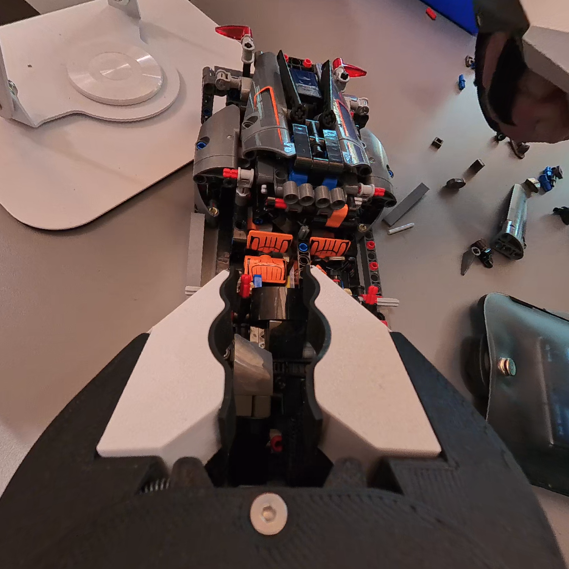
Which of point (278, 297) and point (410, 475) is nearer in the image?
point (410, 475)

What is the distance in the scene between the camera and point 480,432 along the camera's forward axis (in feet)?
0.21

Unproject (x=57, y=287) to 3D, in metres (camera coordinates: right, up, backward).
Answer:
(-0.122, -0.002, -0.158)

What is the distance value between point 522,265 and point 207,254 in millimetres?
241

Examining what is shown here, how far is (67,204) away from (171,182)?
62mm

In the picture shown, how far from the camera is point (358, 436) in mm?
63

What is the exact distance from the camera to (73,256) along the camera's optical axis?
0.548ft

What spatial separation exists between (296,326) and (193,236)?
0.08m

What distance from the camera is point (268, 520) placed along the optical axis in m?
0.05

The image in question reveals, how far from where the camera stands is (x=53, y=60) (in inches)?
8.50

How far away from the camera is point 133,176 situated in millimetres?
194

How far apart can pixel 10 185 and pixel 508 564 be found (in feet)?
0.82

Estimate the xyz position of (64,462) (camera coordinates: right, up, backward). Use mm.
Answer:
(-44, -35, -56)

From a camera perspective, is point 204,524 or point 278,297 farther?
point 278,297

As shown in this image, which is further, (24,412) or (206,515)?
(24,412)

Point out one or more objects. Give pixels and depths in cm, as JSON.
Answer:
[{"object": "grey worktop", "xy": [25, 312], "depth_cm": 14.9}]

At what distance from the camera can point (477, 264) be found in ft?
0.78

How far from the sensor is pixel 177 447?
60 mm
